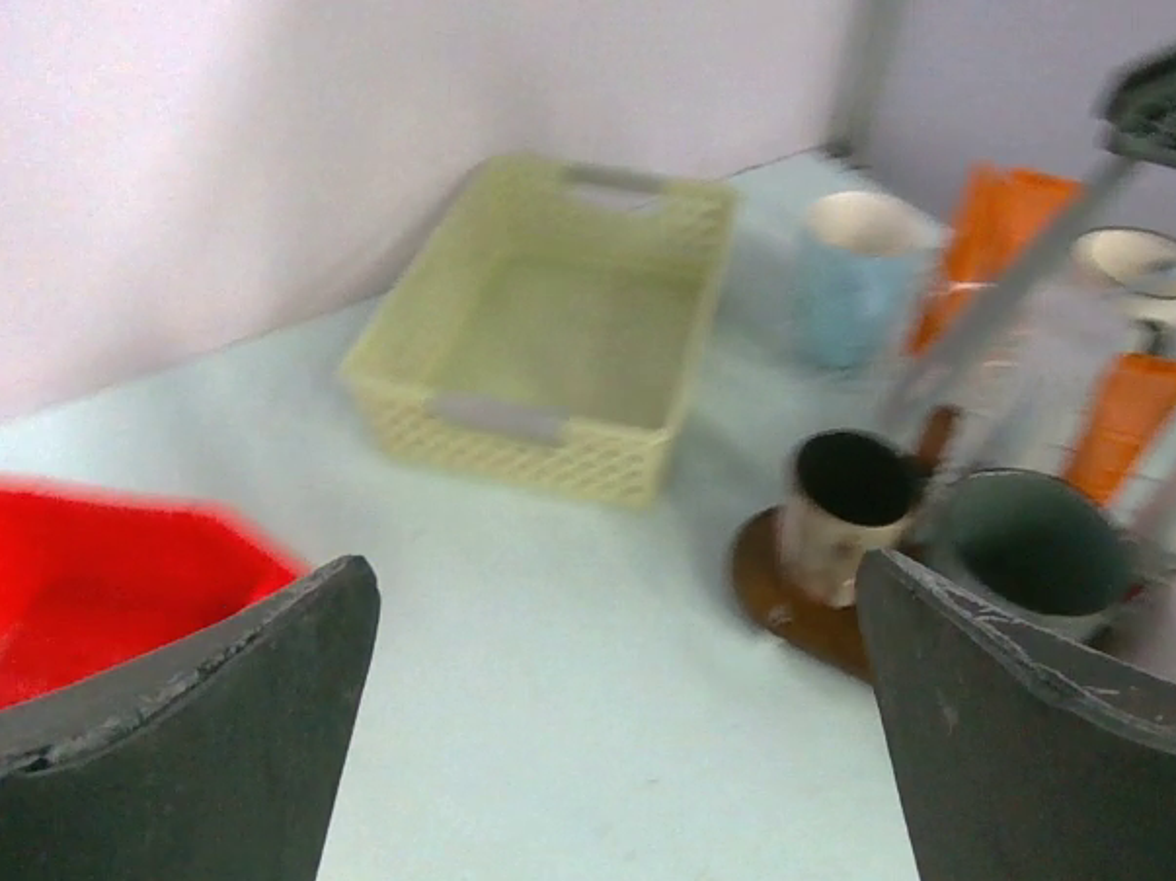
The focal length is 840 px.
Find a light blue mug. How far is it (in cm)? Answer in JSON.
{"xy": [866, 252], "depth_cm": 61.5}
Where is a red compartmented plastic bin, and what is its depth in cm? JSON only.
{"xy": [55, 579], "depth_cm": 49.5}
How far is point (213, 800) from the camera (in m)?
0.091
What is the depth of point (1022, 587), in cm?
45.2
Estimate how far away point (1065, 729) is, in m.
0.078
